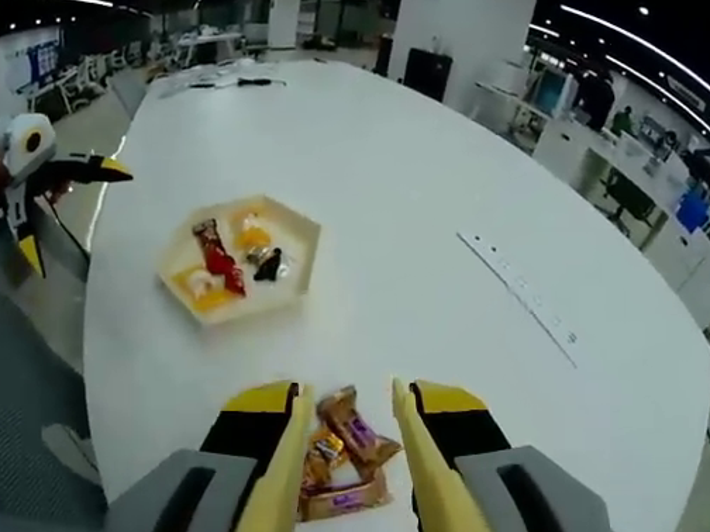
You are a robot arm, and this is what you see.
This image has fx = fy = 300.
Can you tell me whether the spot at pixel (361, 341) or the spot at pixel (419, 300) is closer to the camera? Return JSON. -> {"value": "spot at pixel (361, 341)"}
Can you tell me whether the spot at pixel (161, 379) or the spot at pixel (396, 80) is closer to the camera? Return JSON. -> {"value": "spot at pixel (161, 379)"}
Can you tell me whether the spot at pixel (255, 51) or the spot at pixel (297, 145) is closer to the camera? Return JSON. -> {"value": "spot at pixel (297, 145)"}
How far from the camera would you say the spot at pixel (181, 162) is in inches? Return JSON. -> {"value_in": 20.9}
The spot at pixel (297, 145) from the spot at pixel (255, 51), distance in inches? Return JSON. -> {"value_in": 225.5}
